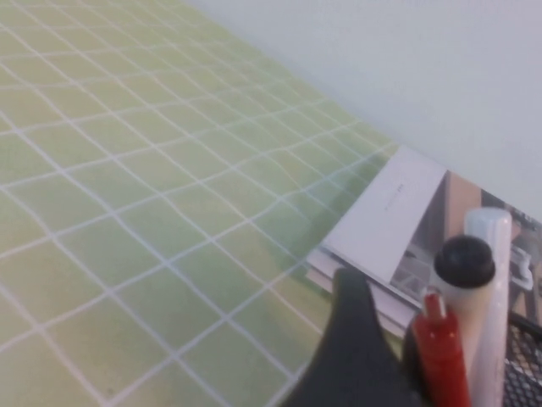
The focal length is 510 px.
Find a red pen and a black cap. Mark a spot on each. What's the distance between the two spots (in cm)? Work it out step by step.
Red pen: pixel (442, 359), depth ≈ 14.2 cm
Black cap: pixel (463, 272), depth ≈ 13.7 cm
Offset across the image ≈ 2.5 cm
Depth offset = 14.2 - 13.7 = 0.5 cm
Straight-line distance = √(offset across the image² + depth offset²) = √(2.5² + 0.5²) = 2.5 cm
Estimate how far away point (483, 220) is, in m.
0.170
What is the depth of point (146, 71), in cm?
47.7
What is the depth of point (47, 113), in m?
0.368
